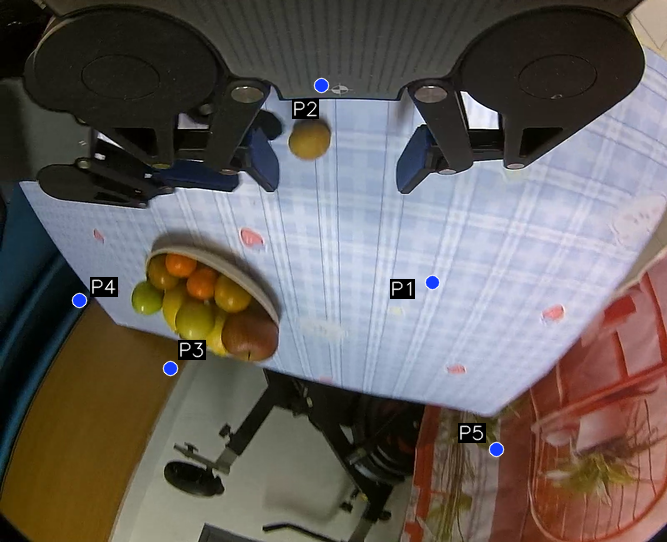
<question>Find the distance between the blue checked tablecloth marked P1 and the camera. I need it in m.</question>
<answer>0.275 metres.</answer>
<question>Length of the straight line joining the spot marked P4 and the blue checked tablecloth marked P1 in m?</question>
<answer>0.841 metres.</answer>
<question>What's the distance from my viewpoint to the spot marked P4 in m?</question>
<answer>0.605 metres.</answer>
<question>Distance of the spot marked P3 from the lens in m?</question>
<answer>0.651 metres.</answer>
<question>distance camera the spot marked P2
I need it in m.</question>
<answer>0.058 metres.</answer>
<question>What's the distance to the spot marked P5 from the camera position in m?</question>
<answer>0.689 metres.</answer>
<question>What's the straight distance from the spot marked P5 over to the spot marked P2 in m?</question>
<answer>0.964 metres.</answer>
